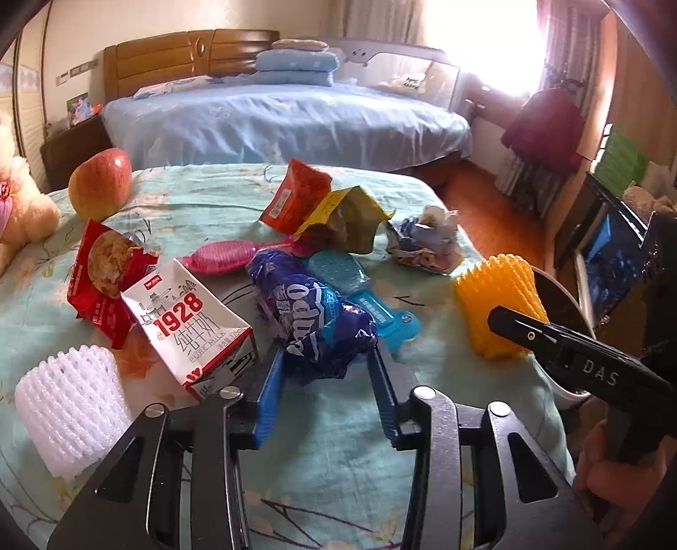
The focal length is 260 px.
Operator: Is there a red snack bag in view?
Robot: yes
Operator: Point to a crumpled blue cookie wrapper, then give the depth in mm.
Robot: 312,312, 115 mm
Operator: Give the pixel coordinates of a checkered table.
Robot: This photo doesn't show any checkered table.
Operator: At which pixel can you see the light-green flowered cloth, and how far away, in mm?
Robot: 203,190, 271 mm
